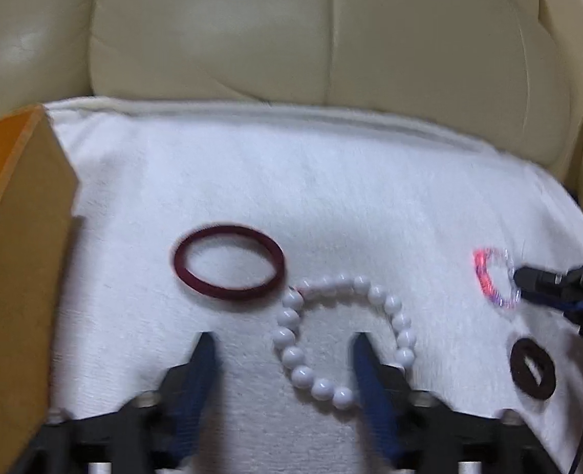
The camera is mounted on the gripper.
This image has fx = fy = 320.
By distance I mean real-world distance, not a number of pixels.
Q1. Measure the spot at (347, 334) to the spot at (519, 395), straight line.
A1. 4.6 inches

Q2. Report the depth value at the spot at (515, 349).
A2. 5.8 inches

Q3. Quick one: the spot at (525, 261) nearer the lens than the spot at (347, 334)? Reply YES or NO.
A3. NO

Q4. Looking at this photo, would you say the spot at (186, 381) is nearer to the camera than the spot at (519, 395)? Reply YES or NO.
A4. YES

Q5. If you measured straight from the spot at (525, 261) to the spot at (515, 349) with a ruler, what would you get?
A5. 3.4 inches

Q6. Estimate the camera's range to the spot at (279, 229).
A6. 6.8 inches

